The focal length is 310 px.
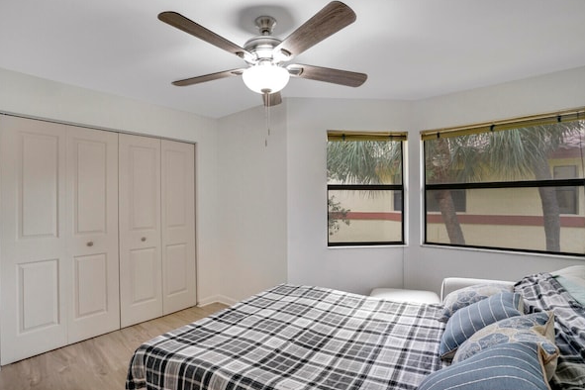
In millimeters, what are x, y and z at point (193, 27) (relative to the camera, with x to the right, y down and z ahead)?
(-449, -758, 1396)

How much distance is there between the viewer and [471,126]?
125 inches

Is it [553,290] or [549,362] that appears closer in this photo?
[549,362]

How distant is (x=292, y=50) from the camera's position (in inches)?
66.8

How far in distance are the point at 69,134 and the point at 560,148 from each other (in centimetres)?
441

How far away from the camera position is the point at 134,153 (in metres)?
3.27

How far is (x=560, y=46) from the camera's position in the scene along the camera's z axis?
7.51ft

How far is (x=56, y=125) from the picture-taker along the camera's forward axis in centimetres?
273

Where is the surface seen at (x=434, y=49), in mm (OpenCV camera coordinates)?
(1030, -1059, 2308)

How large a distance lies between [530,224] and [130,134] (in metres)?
4.02

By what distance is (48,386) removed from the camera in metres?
2.16

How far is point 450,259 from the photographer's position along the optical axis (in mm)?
3263

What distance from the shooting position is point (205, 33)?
4.75 ft

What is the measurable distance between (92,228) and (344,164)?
8.75ft

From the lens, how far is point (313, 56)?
2.33 m

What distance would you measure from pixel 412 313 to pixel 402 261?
1516 millimetres

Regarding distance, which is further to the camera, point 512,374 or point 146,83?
point 146,83

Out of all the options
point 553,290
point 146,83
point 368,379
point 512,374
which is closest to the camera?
point 512,374

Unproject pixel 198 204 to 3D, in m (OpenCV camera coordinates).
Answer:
(-1.18, 0.12, 3.84)

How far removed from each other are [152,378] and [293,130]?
2.57 meters

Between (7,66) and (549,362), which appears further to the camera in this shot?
(7,66)

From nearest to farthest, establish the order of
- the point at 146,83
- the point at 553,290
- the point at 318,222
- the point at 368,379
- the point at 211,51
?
1. the point at 368,379
2. the point at 553,290
3. the point at 211,51
4. the point at 146,83
5. the point at 318,222

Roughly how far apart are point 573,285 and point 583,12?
1566 millimetres
